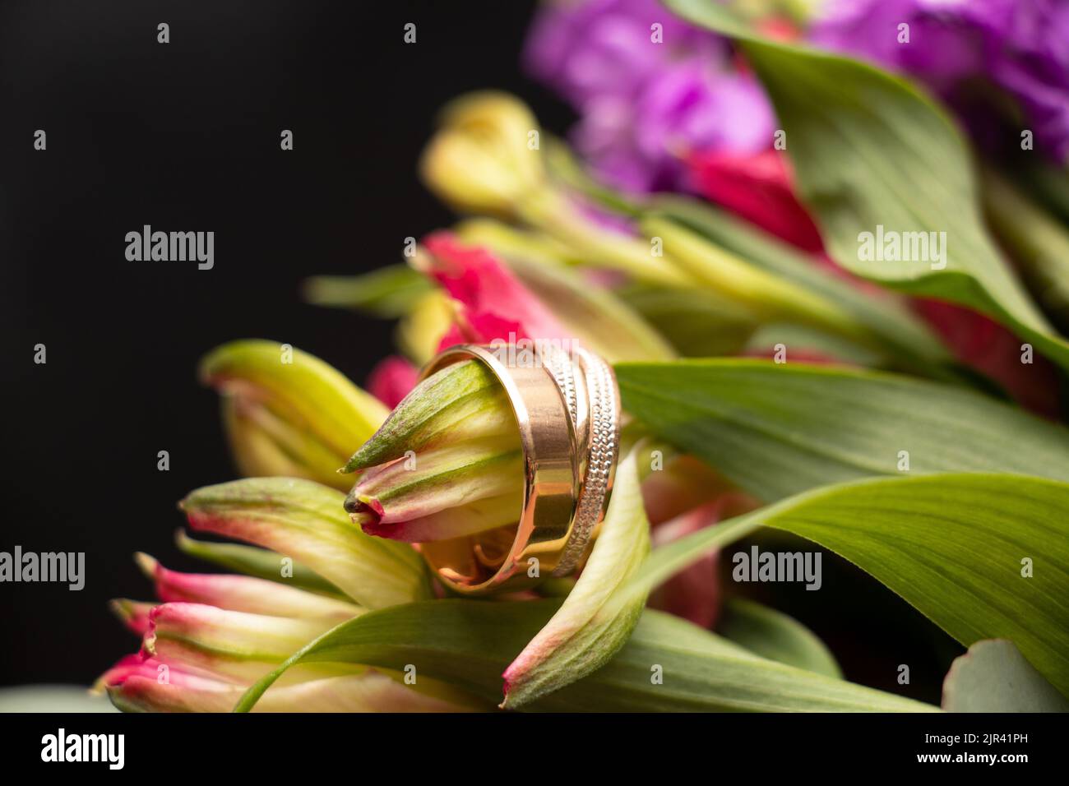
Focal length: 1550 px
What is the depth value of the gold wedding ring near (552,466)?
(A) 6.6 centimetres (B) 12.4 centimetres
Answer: B
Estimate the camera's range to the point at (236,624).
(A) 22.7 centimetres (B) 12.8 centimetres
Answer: B
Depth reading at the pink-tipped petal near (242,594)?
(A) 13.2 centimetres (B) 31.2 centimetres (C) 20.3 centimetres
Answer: A
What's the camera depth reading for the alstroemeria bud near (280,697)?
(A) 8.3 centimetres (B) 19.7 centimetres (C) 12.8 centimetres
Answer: C
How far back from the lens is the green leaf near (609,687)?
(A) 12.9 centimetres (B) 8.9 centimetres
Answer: A
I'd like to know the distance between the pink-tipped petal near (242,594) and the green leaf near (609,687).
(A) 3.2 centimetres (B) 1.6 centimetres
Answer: A
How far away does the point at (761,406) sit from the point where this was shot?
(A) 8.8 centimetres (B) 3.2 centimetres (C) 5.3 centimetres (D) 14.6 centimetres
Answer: D
